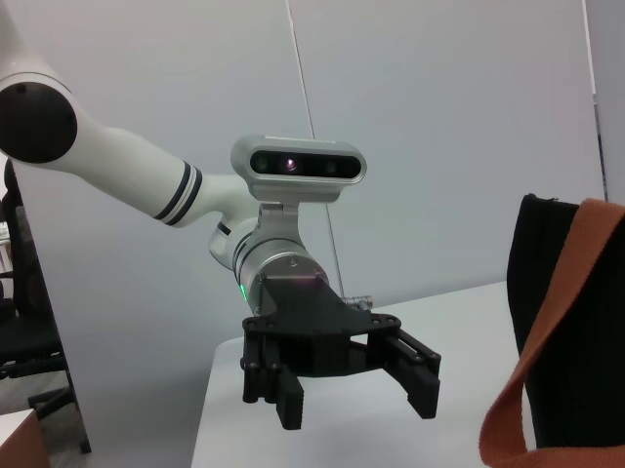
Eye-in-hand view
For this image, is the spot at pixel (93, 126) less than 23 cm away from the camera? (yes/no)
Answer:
no
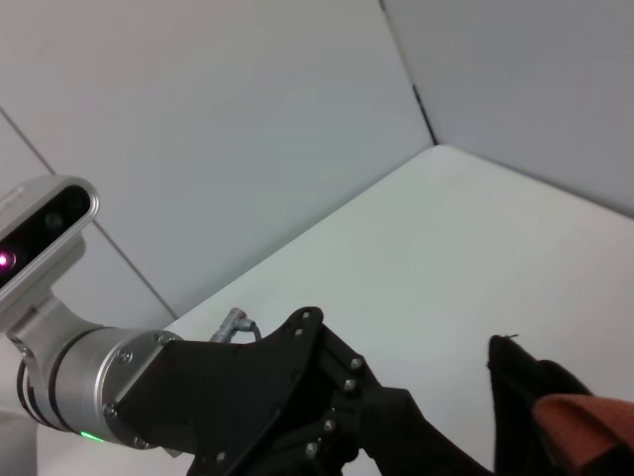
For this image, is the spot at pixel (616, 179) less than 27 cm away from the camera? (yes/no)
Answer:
no
